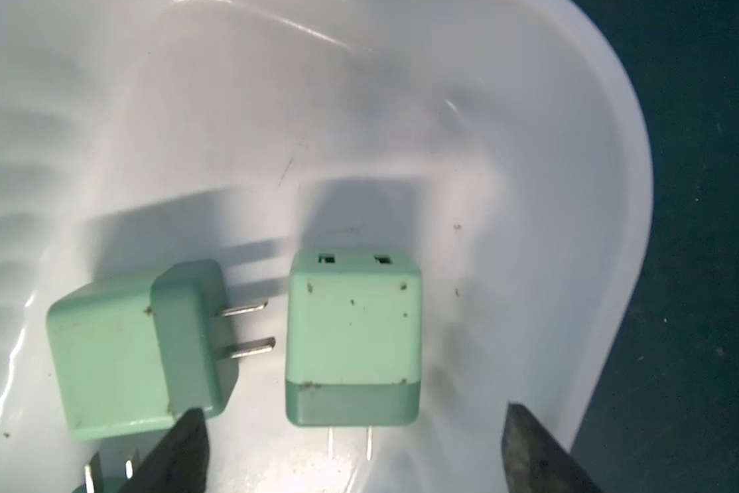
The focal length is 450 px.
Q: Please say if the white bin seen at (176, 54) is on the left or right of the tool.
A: left
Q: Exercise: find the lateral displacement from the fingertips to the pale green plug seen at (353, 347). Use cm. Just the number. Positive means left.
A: 0.3
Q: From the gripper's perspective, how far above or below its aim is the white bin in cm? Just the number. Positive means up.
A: 5.9
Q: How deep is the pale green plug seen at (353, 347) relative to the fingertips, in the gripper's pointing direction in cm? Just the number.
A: 3.6
